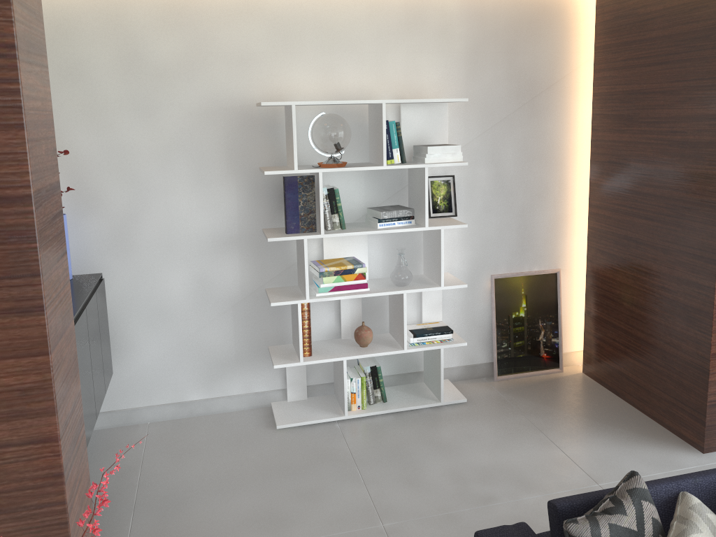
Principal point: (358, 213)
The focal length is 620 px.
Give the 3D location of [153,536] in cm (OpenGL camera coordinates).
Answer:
(-87, -137, -262)

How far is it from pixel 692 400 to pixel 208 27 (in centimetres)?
322

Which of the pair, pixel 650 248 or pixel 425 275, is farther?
pixel 425 275

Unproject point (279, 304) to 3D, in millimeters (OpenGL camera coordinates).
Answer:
(-429, -496, -3365)

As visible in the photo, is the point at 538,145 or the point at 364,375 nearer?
the point at 364,375

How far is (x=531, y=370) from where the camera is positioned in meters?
4.10

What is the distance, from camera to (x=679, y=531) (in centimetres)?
170

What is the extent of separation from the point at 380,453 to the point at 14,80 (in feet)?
9.95

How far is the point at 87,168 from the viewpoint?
10.9 ft

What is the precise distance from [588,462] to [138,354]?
8.15ft

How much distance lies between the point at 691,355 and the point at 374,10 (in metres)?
2.53

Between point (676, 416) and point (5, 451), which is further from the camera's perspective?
point (676, 416)

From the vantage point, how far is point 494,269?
157 inches

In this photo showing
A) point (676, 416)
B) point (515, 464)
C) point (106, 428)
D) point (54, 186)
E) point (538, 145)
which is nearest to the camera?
point (54, 186)

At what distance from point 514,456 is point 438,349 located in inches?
29.5

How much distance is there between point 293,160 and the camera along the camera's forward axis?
3.29 meters

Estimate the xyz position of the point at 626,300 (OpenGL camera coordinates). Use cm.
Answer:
(159, -51, -365)

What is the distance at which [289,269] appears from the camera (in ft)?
12.0

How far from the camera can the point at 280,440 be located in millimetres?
3368

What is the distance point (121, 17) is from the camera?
10.6 ft

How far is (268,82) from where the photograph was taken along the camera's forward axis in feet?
11.4

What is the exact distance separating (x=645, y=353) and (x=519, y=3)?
2.19 meters

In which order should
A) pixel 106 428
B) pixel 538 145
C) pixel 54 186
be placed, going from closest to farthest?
pixel 54 186, pixel 106 428, pixel 538 145
